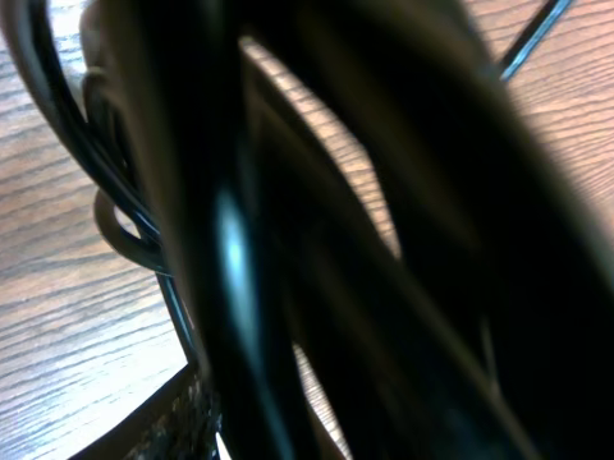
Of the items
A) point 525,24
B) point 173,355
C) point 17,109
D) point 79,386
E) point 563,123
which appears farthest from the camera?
point 563,123

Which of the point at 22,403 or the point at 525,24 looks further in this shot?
the point at 525,24

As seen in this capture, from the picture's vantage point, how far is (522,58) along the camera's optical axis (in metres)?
0.332

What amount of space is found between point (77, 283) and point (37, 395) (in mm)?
54

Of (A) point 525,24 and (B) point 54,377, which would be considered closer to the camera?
(B) point 54,377

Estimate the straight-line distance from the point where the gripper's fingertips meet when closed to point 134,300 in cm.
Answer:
13.5

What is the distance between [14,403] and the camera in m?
0.181

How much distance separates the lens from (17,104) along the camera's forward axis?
16.8 cm

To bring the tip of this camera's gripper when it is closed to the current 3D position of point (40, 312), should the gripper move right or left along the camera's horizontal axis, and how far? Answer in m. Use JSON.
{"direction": "left", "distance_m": 0.117}

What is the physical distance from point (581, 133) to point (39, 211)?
440 millimetres

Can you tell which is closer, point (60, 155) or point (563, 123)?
point (60, 155)

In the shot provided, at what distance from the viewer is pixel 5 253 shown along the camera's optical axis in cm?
17.3

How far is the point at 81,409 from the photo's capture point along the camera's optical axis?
19.6cm

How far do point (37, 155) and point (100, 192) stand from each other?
0.028 m

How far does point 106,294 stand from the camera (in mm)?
195

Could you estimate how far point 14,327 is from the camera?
0.583ft

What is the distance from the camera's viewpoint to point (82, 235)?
0.612ft

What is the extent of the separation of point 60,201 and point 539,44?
367mm

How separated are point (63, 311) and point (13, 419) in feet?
0.170

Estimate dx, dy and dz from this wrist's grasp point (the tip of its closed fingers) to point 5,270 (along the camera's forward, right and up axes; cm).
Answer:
(7.8, -12.6, 1.7)

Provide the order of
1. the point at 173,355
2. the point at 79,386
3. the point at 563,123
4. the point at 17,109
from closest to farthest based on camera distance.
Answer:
1. the point at 17,109
2. the point at 79,386
3. the point at 173,355
4. the point at 563,123

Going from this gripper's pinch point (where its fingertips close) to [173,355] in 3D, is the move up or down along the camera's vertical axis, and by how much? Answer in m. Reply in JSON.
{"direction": "down", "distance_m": 0.032}

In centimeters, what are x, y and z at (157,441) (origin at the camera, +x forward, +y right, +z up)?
(5.9, -2.1, -3.0)

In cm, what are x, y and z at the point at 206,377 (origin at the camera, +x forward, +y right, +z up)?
(8.3, -2.0, -3.0)

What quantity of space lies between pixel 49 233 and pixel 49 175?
0.082 ft

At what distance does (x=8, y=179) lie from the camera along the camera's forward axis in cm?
17.0

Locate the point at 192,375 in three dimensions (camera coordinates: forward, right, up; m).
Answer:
(0.080, -0.022, -0.028)
